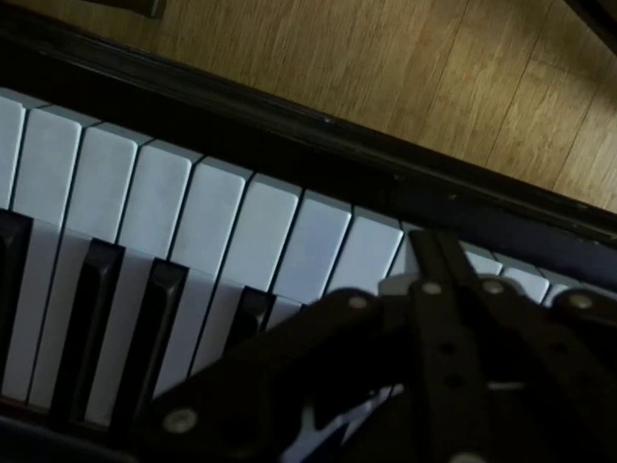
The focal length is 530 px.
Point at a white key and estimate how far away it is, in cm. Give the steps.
Position in the image: (272, 198)
Edge pixels: (221, 272), (268, 287)
Span in pixels = √((268 − 221)² + (287 − 272)²) = 49 px
True span ≈ 2.2 cm
Distance from the camera = focal length × true span ÷ span in pixels = 530 × 2.2 ÷ 49 = 23.8 cm
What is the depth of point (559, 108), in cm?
94.6
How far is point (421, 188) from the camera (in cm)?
24.3
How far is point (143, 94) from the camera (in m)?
0.234
